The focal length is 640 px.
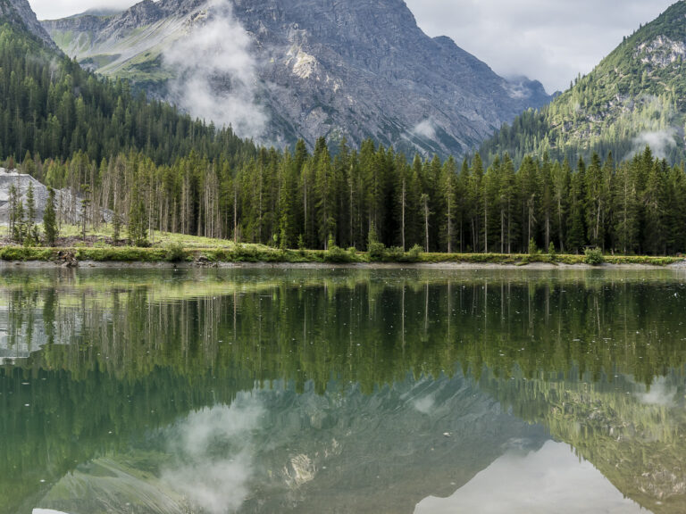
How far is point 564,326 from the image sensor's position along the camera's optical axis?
99.0ft

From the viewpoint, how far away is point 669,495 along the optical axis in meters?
9.58

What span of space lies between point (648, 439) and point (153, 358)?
556 inches

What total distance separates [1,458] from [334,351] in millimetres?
12782

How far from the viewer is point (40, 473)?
10509mm

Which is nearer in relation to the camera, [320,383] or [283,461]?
[283,461]

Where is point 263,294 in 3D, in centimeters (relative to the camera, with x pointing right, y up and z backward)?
(-587, -279, -4668)

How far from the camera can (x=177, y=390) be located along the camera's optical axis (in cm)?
1627

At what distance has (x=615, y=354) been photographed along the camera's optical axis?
22.1 metres

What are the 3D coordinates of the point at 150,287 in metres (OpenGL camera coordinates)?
(-15.93, -2.57, -52.23)

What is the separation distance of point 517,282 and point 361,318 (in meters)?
38.3

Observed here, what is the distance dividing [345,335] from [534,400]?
1146cm

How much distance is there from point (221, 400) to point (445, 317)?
65.4 feet

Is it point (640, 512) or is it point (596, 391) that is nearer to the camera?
point (640, 512)

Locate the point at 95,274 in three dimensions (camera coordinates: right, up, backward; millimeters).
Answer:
(-28355, -2033, -71835)

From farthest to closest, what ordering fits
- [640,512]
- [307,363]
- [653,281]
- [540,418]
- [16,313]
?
1. [653,281]
2. [16,313]
3. [307,363]
4. [540,418]
5. [640,512]

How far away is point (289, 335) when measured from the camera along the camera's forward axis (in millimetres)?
25730

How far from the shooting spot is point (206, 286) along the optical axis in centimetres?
5606

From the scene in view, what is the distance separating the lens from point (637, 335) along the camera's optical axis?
27.1 meters

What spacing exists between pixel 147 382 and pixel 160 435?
15.4 ft

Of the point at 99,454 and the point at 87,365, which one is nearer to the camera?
the point at 99,454

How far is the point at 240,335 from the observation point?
25.8 meters

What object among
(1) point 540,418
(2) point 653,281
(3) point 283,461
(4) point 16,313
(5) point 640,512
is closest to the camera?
(5) point 640,512
